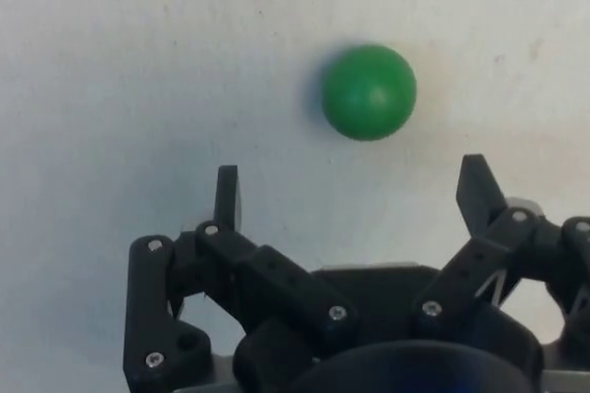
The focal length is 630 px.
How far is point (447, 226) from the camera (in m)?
0.373
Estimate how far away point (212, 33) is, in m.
0.302
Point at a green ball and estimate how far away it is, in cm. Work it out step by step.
Position in the image: (370, 90)
Edge pixels: (320, 92), (416, 92)
Apparent size = 416 − 320 = 96 px
Actual size ≈ 4.3 cm
Depth = focal length × actual size ÷ apparent size = 630 × 4.3 ÷ 96 = 28.2 cm
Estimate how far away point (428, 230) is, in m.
0.376
